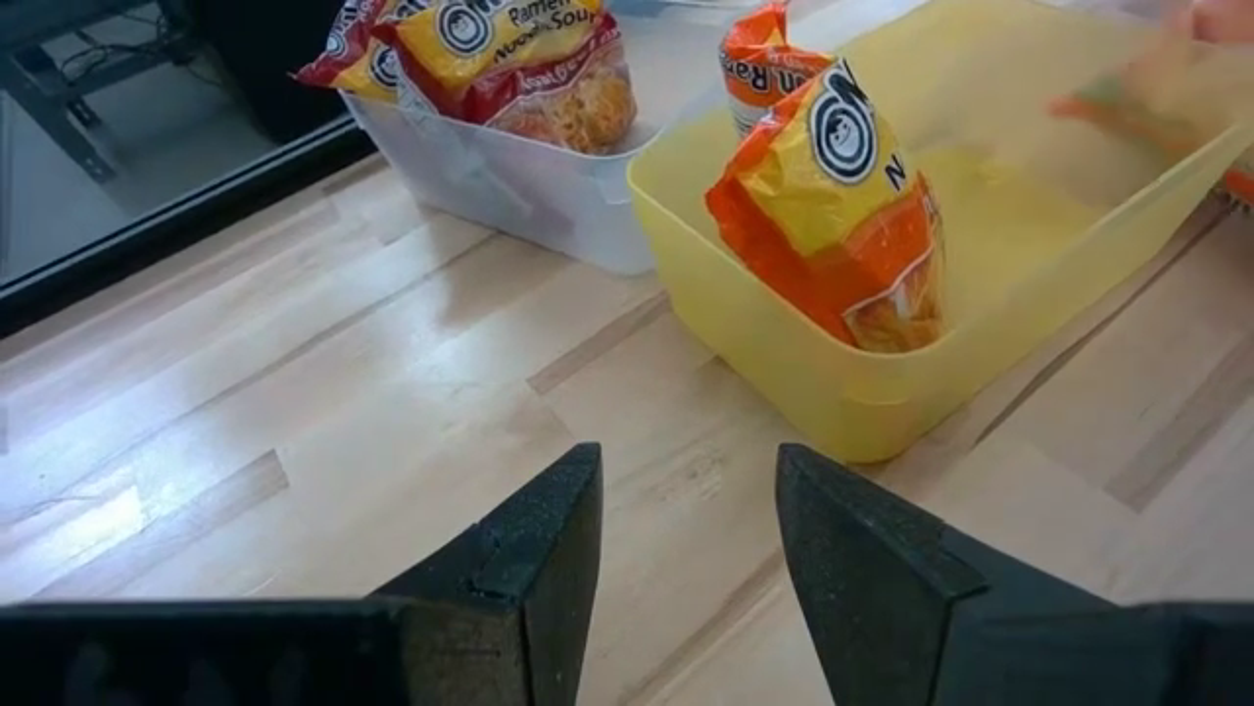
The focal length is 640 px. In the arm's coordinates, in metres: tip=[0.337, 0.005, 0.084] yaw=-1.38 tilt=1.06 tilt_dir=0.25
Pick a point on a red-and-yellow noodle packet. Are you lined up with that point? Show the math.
Red-and-yellow noodle packet: at (819, 204)
Going straight down, the gripper lands at: (704, 641)
Gap right in the picture ~ 0.039 m
Gap up in the picture ~ 0.083 m
Picture right, in the arm's axes = (cos(yaw), sin(yaw)) = (cos(-1.38), sin(-1.38)) = (0.190, -0.982)
Picture up, in the arm's axes = (-sin(yaw), cos(yaw)) = (0.982, 0.190)
Move = gap right * picture right + gap up * picture up = 0.039 * (0.190, -0.982) + 0.083 * (0.982, 0.190) = (0.089, -0.023) m
Target = tip + move = (0.337, 0.005) + (0.089, -0.023) = (0.426, -0.018) m
Length of the move = sqrt(0.089**2 + (-0.023)**2) = 0.092 m
Lined up (within 0.02 m)? 0.092 >= 0.02, so no
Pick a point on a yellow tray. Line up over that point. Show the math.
Yellow tray: at (1064, 206)
Going straight down, the gripper lands at: (704, 641)
Gap right in the picture ~ 0.167 m
Gap up in the picture ~ 0.166 m
Picture right, in the arm's axes = (cos(yaw), sin(yaw)) = (cos(-1.38), sin(-1.38)) = (0.190, -0.982)
Picture up, in the arm's axes = (-sin(yaw), cos(yaw)) = (0.982, 0.190)
Move = gap right * picture right + gap up * picture up = 0.167 * (0.190, -0.982) + 0.166 * (0.982, 0.190) = (0.195, -0.132) m
Target = tip + move = (0.337, 0.005) + (0.195, -0.132) = (0.532, -0.127) m
Length of the move = sqrt(0.195**2 + (-0.132)**2) = 0.235 m
Lined up already (within 0.02 m)? 0.235 >= 0.02, so no
